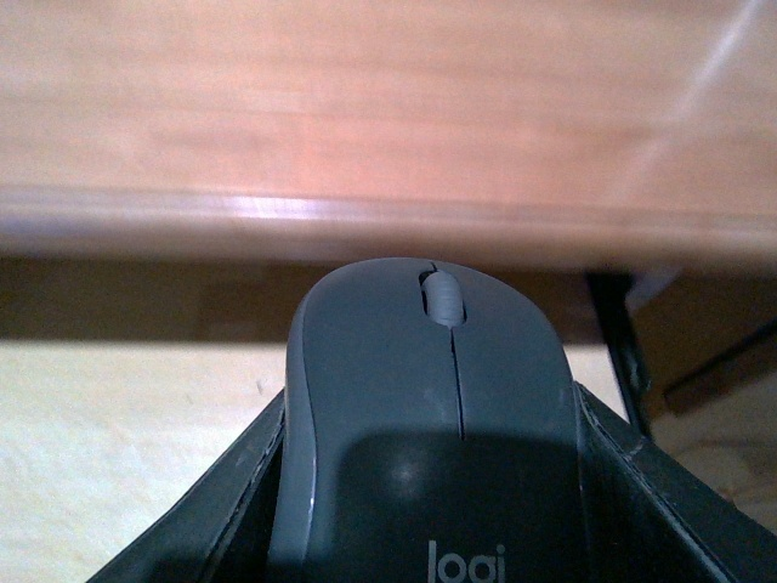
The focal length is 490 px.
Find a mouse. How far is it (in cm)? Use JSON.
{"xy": [430, 470], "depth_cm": 7.4}
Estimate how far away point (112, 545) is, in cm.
15.1
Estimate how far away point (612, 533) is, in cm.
7.9
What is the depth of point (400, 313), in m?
0.094
